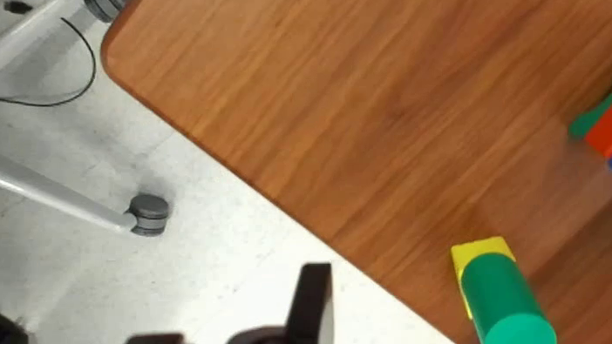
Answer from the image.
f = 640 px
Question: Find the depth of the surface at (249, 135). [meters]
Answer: 0.322 meters.

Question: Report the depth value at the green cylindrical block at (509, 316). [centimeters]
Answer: 23.7 centimeters.

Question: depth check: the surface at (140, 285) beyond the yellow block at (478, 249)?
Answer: Yep.

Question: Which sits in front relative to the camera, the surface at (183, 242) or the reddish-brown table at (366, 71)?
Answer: The reddish-brown table at (366, 71).

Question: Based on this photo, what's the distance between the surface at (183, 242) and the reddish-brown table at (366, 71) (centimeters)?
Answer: 89.5 centimeters.

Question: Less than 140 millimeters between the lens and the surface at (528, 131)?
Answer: Nope.

